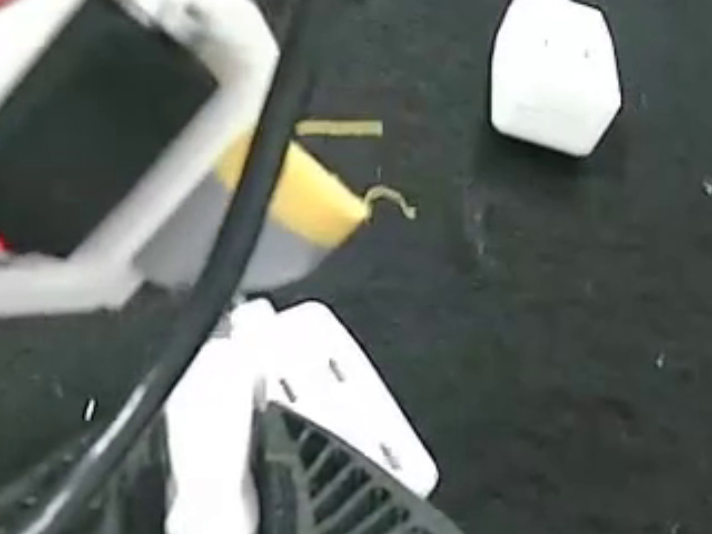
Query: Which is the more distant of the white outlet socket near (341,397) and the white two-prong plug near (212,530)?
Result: I think the white outlet socket.
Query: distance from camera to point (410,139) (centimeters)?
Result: Approximately 27.2 centimetres.
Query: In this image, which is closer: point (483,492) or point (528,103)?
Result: Point (483,492) is in front.
